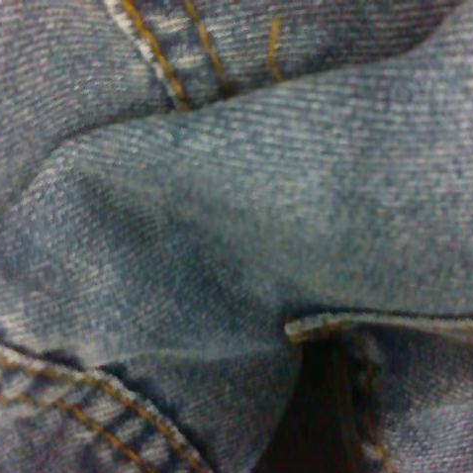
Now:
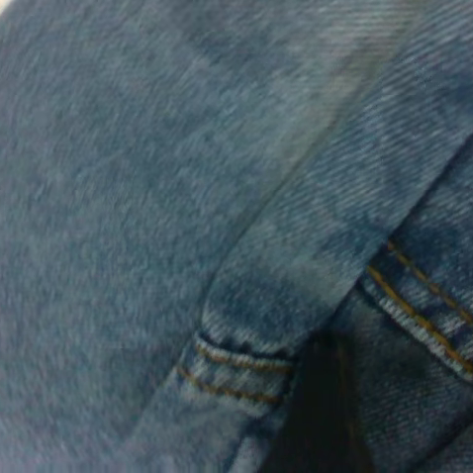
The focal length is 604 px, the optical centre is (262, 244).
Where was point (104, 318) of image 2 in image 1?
out of view
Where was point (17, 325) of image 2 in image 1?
out of view
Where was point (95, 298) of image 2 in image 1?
out of view
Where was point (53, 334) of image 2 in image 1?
out of view
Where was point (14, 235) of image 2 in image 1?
out of view
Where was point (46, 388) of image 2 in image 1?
out of view
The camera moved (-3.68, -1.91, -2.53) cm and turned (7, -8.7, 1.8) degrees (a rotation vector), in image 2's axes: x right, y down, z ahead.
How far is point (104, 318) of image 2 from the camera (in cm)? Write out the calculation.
Same point in image 1: out of view, so can't triangulate
Estimated depth ≈ 12.1 cm
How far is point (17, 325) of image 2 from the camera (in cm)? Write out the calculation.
Same point in image 1: out of view, so can't triangulate
Estimated depth ≈ 12.3 cm
